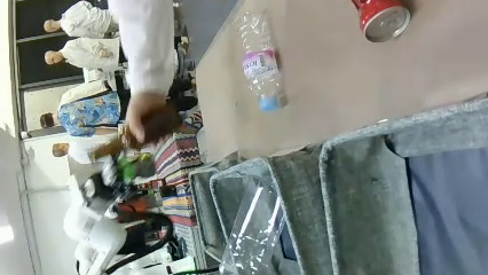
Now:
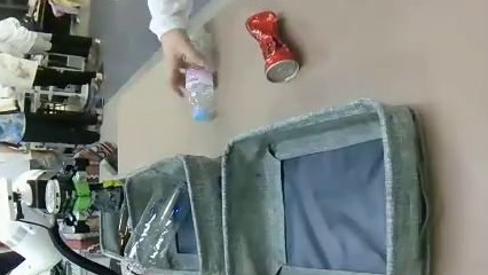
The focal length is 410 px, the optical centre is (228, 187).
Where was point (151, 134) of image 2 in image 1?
[236, 113]
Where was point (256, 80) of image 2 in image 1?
[351, 41]
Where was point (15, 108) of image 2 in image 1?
[106, 89]
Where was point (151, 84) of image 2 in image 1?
[225, 53]
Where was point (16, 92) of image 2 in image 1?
[104, 72]
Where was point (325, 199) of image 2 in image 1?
[476, 221]
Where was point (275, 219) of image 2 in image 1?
[403, 239]
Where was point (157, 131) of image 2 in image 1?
[241, 109]
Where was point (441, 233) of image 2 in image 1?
out of view
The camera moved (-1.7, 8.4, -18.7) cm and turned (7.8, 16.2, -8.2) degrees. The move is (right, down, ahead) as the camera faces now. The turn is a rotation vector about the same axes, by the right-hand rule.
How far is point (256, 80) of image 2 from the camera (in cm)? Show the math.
Same point in image 1: (351, 41)
Lens distortion: too large to triangulate
Estimated depth ~ 69.4 cm
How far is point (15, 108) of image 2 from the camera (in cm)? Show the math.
Same point in image 1: (106, 89)
Lens distortion: too large to triangulate
Estimated depth ~ 431.9 cm
